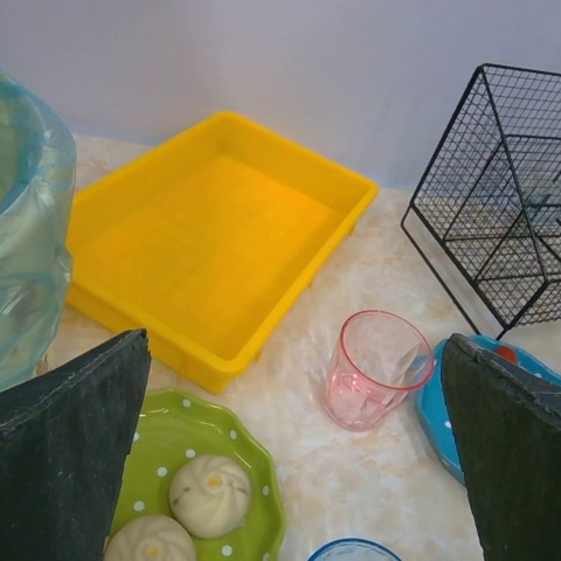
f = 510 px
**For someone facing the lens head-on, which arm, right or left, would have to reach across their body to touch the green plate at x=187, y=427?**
left

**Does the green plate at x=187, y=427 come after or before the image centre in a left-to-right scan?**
before

